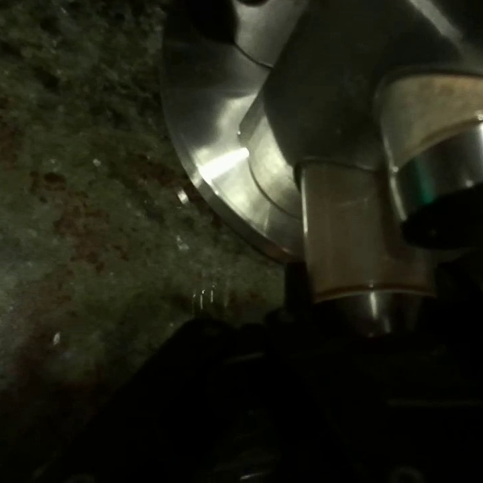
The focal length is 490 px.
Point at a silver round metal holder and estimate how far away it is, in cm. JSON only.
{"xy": [212, 79], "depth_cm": 22.2}
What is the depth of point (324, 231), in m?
0.157
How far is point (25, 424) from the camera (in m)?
0.190
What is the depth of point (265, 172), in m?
0.203
